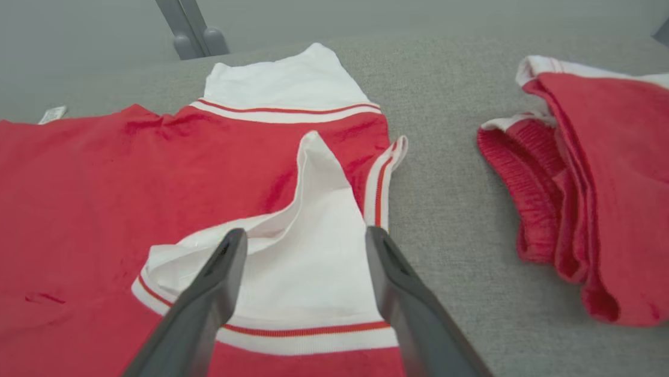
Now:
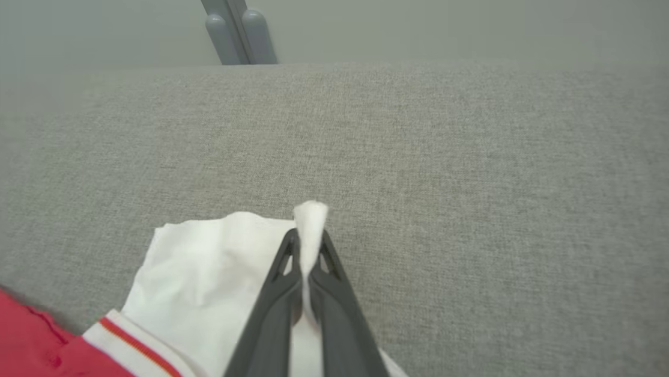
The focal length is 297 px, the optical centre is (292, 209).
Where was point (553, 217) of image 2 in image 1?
[404, 100]
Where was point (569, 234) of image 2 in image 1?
[413, 107]
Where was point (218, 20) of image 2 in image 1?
[184, 38]
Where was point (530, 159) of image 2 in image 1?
[393, 76]
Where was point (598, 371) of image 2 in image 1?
[429, 162]
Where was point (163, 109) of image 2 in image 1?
[159, 83]
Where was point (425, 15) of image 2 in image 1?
[347, 19]
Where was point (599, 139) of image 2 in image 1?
[433, 61]
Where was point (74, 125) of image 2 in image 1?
[92, 103]
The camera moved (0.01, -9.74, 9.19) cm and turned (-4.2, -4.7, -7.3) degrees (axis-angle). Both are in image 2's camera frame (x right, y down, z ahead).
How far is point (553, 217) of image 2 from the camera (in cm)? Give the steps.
In image 1: (404, 100)
Lens distortion: too large to triangulate
Estimated depth ≈ 13.7 cm
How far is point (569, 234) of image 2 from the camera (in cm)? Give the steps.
In image 1: (413, 107)
Lens distortion: too large to triangulate
Estimated depth ≈ 13.2 cm
